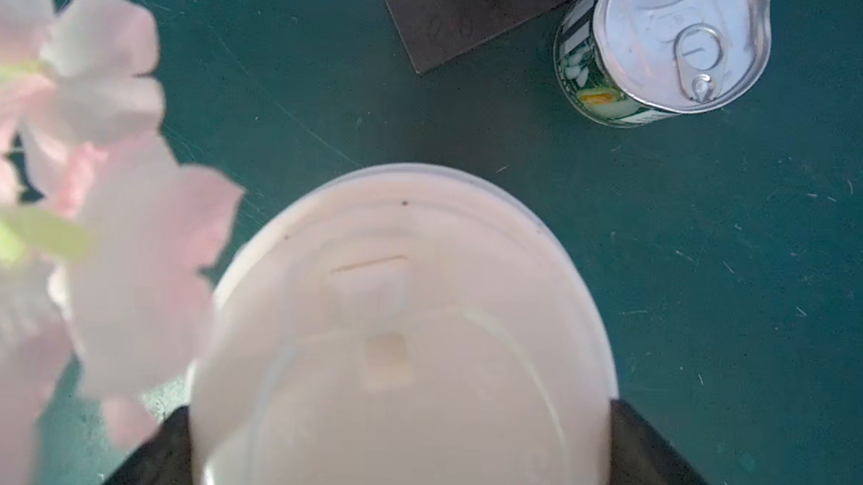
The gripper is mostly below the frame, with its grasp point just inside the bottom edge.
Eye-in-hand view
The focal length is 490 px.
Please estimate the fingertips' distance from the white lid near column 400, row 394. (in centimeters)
About 1.7 cm straight-line.

